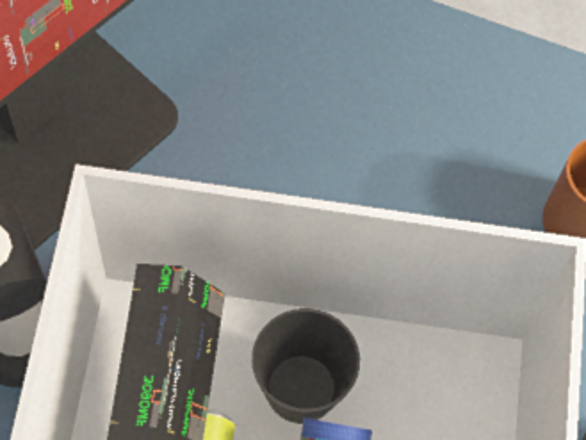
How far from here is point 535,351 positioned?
3.822 ft

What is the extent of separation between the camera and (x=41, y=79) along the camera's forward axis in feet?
4.08

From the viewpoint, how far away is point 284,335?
1.18m

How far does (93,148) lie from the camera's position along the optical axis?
1.30 m
